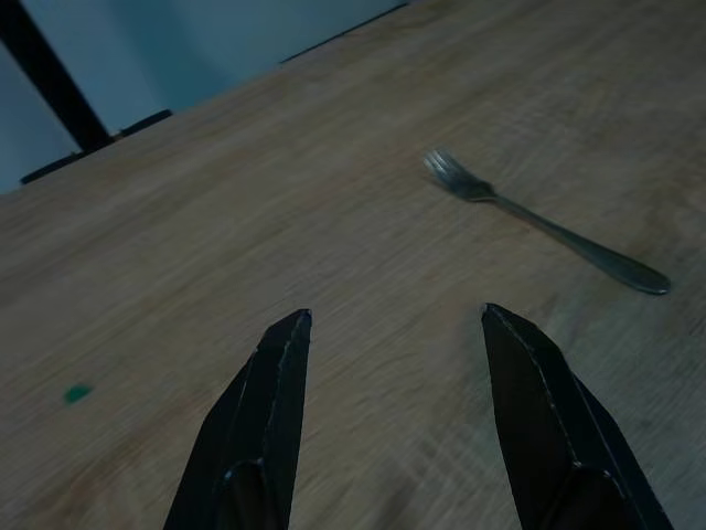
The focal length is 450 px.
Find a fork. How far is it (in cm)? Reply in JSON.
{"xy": [461, 182], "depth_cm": 31.0}
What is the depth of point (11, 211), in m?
0.38
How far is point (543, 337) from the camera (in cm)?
8.9
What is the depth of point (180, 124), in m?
0.44
